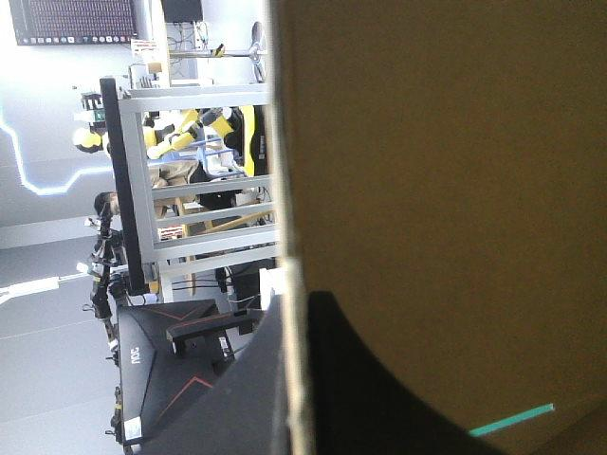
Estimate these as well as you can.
Question: How far is pixel (356, 137) to pixel (231, 248), in m?
Answer: 1.70

Question: nearer the camera? pixel (81, 105) or pixel (231, 248)
Answer: pixel (231, 248)

Question: Between pixel (81, 105) and pixel (185, 41), what's the distance, in m?
Answer: 1.89

Question: How much further away from here is pixel (92, 333) than pixel (324, 376), in m?
Answer: 3.47

Question: In terms of depth, which comes first from the camera: pixel (356, 137) or pixel (237, 214)?
Answer: pixel (356, 137)

Question: Pixel (185, 41): more than 1.8 metres from the lens or not?
Answer: Yes.

